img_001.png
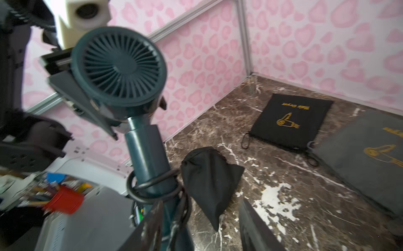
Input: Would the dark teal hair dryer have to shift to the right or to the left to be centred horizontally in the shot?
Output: right
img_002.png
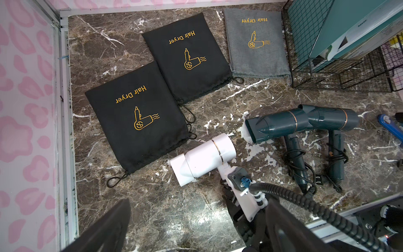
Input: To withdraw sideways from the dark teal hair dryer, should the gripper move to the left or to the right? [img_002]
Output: left
